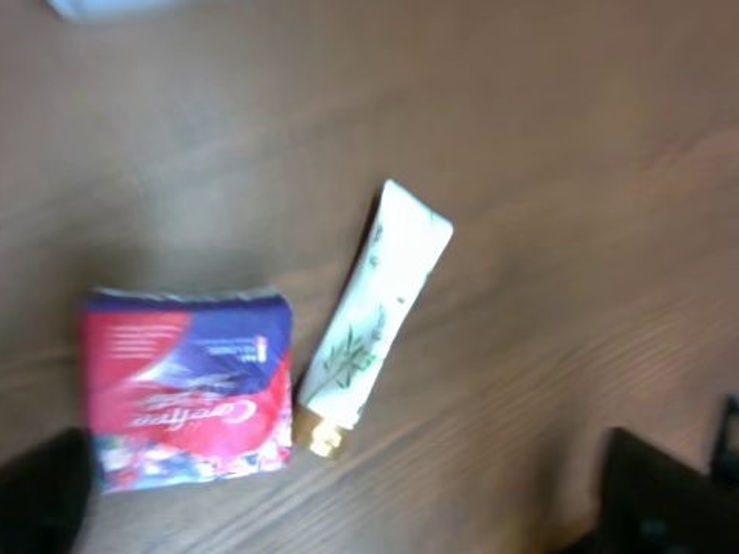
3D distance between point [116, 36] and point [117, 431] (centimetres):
26.6
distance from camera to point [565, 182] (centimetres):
50.9
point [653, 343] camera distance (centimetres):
57.6
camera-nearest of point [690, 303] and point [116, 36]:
point [116, 36]
